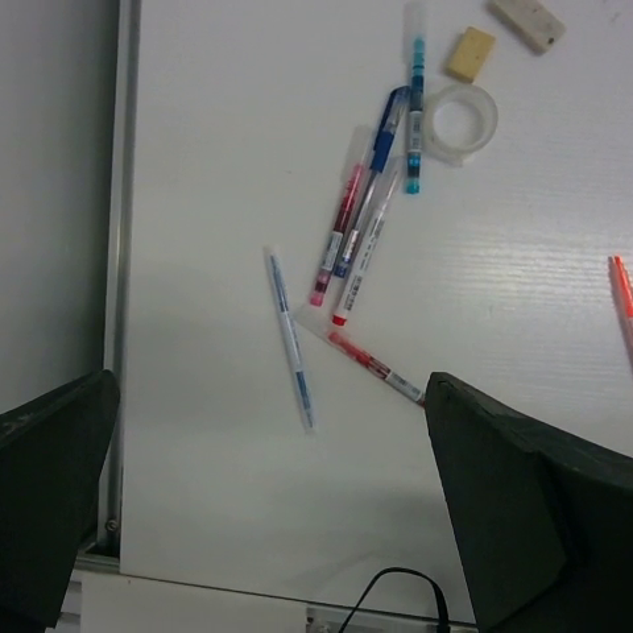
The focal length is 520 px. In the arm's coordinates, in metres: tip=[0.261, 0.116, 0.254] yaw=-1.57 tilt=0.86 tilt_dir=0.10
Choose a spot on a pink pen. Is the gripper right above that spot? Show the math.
Pink pen: pixel (359, 148)
Where the gripper would land: (323, 333)
Error right in the picture ≈ 0.028 m
Error up in the picture ≈ 0.141 m
Picture right, in the arm's axes = (cos(yaw), sin(yaw)) = (cos(-1.57), sin(-1.57)) = (0.001, -1.000)
Picture up, in the arm's axes = (-sin(yaw), cos(yaw)) = (1.000, 0.001)
Move = error right · picture right + error up · picture up = 0.028 · (0.001, -1.000) + 0.141 · (1.000, 0.001) = (0.141, -0.028) m
Goal = tip + move = (0.261, 0.116) + (0.141, -0.028) = (0.402, 0.088) m
Distance to move = √(0.141² + (-0.028)²) = 0.144 m
Lined up (within 0.02 m)? 0.144 ≥ 0.02, so no
